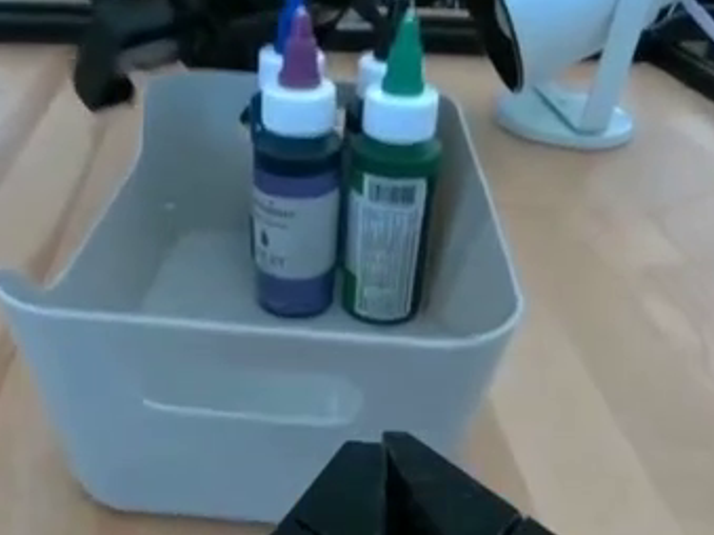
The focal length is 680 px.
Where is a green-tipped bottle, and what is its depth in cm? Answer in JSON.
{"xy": [399, 148], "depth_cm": 24.8}
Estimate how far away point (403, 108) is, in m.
0.239
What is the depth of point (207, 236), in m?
0.343
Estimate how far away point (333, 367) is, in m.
0.161
